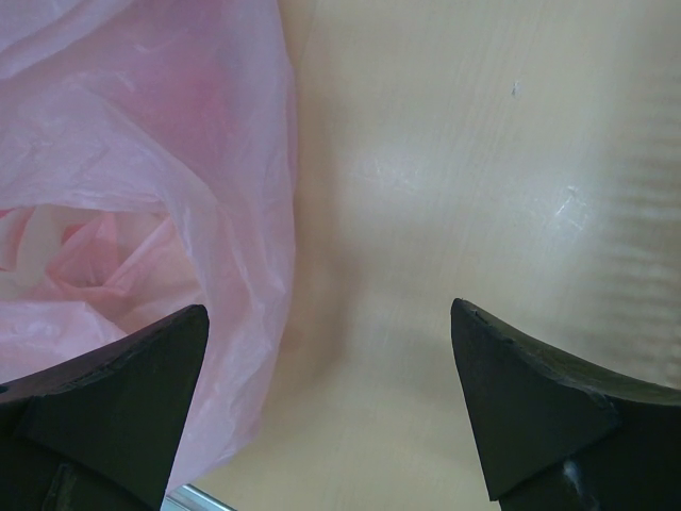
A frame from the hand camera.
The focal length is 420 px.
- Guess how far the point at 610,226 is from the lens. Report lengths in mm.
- roughly 232 mm
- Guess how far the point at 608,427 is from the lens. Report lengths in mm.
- roughly 61 mm
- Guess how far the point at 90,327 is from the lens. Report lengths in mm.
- roughly 285 mm
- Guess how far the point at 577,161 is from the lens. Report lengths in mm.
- roughly 235 mm
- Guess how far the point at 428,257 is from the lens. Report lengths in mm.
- roughly 261 mm
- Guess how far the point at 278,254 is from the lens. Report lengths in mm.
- roughly 252 mm
